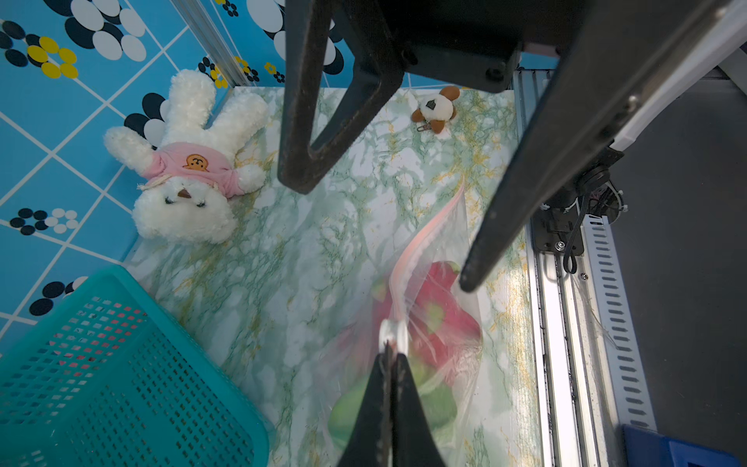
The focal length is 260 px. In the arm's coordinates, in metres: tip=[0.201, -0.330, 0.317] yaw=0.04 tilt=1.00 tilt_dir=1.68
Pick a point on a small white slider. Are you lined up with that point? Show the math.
Small white slider: pixel (393, 333)
Where the gripper would land, going straight down: (412, 379)
Gap right in the image ≈ 0.002 m
Gap up in the image ≈ 0.011 m
Image right, in the arm's axes = (cos(yaw), sin(yaw)) = (cos(0.04), sin(0.04)) = (0.999, 0.040)
Image up, in the arm's axes = (-sin(yaw), cos(yaw)) = (-0.040, 0.999)
Move = gap right × image right + gap up × image up = 0.002 × (0.999, 0.040) + 0.011 × (-0.040, 0.999) = (0.002, 0.011) m
Goal = tip + move = (0.201, -0.330) + (0.002, 0.011) = (0.203, -0.319) m
Distance to move = √(0.002² + 0.011²) = 0.011 m
Lined up (within 0.02 m)? 0.011 < 0.02, so yes
